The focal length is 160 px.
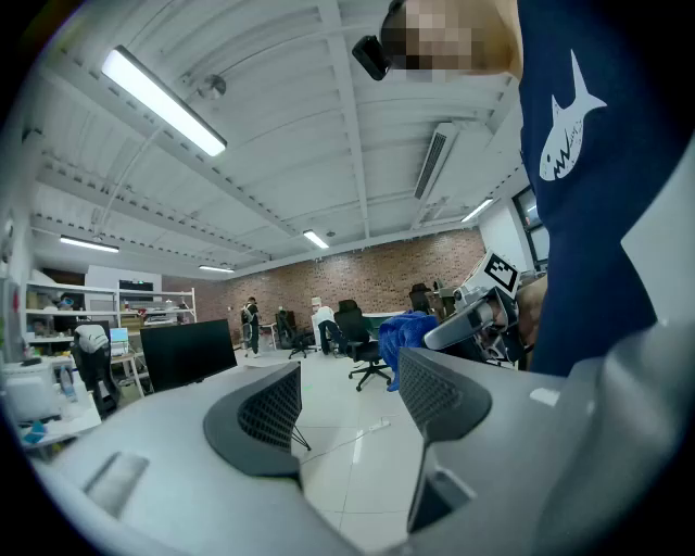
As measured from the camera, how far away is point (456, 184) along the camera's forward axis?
2417 millimetres

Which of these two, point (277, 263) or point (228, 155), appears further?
point (277, 263)

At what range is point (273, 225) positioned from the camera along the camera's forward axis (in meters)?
2.88

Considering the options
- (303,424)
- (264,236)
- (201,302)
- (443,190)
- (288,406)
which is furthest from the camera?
(201,302)

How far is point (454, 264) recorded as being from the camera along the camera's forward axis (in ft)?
14.14

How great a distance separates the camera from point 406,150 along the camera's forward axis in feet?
5.96

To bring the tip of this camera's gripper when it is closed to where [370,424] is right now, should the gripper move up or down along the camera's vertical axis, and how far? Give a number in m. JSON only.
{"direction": "down", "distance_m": 1.344}

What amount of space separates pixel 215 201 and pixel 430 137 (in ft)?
10.53

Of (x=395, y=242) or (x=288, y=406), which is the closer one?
(x=288, y=406)

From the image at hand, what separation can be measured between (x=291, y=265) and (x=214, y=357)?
425.2cm

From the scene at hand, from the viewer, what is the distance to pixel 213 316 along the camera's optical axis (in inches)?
187.33

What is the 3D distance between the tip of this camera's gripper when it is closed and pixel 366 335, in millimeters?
2241

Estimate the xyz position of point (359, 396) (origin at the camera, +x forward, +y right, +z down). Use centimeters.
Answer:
(169.2, 13.0, 147.1)

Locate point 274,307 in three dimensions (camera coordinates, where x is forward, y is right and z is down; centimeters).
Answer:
(472.2, -230.0, 103.1)

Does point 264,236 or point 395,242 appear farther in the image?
point 395,242

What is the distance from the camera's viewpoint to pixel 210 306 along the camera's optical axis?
4.70 metres

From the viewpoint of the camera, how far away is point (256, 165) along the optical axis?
5.444 feet

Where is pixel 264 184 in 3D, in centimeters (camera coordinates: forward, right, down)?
(202.9, -121.7, -130.3)

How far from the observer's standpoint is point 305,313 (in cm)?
461.5

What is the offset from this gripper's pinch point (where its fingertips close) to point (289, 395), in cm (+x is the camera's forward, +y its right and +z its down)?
(-3.7, -4.0, 1.2)

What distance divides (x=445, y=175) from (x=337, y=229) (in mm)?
2658

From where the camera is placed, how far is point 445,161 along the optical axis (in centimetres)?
178.5

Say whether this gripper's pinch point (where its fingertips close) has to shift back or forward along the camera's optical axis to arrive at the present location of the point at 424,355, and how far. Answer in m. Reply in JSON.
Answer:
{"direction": "back", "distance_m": 0.033}

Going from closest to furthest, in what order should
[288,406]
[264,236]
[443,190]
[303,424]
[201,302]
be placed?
[288,406], [303,424], [443,190], [264,236], [201,302]

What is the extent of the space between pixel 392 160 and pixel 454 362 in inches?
102.41

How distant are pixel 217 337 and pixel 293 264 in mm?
4145

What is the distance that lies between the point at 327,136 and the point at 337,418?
9.945 ft
